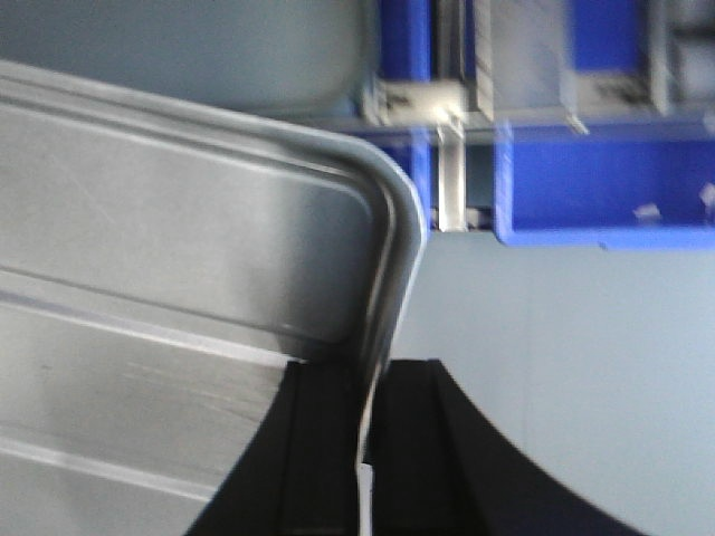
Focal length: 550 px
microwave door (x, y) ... can't see any microwave door
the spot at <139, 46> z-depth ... 11.7 inches
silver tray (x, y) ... <168, 245>
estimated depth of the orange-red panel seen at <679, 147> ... not found
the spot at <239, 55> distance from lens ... 11.3 inches
